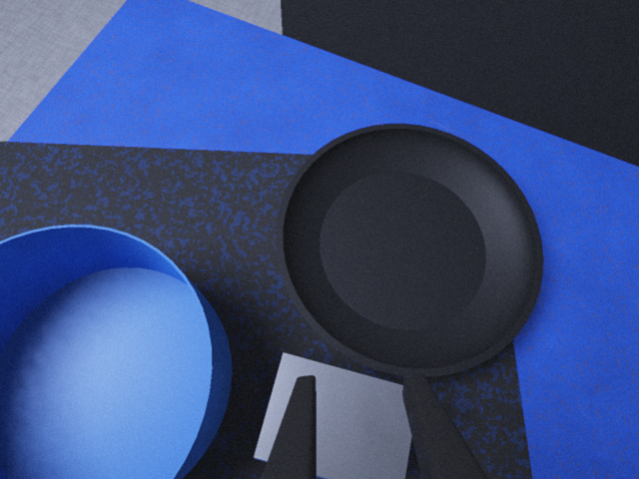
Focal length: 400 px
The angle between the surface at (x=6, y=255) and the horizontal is 89 degrees.
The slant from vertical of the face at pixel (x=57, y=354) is 90 degrees.
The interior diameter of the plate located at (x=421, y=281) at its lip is 153 mm.
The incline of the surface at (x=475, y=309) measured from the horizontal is 25 degrees.
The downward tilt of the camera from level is 70 degrees.
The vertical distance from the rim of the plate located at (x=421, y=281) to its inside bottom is 18 mm.
